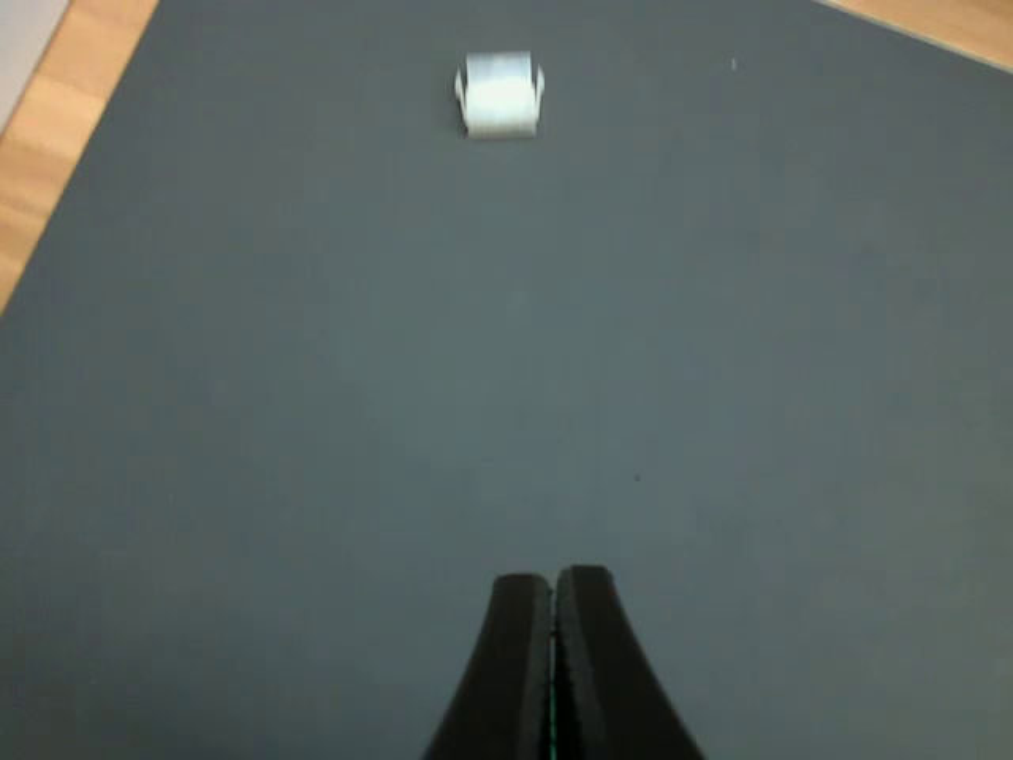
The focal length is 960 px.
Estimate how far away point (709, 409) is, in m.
0.33
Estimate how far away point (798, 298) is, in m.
0.33
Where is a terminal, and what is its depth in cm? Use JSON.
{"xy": [500, 95], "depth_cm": 33.4}
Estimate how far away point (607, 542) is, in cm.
31.8
